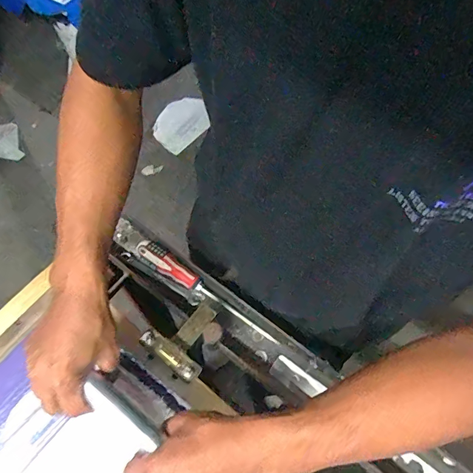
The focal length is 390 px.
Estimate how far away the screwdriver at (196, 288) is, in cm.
54.2
